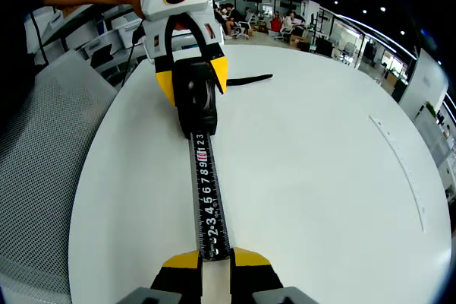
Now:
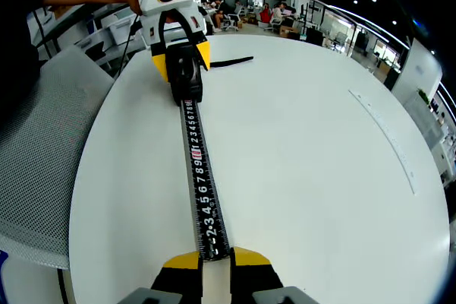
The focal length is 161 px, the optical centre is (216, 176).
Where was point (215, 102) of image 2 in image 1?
[230, 133]
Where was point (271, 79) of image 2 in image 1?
[291, 103]
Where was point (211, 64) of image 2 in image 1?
[227, 83]
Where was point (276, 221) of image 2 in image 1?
hidden
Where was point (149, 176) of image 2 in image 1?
[153, 227]
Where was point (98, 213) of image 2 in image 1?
[99, 259]
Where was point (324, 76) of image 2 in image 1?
[343, 98]
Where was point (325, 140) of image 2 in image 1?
[348, 183]
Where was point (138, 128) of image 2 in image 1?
[140, 161]
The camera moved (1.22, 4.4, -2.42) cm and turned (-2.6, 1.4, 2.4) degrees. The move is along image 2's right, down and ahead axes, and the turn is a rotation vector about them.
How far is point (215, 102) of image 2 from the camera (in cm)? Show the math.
Same point in image 1: (230, 133)
Lens distortion: too large to triangulate
Estimated depth ≈ 21.5 cm
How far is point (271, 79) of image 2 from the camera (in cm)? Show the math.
Same point in image 1: (291, 103)
Lens distortion: too large to triangulate
Estimated depth ≈ 25.0 cm
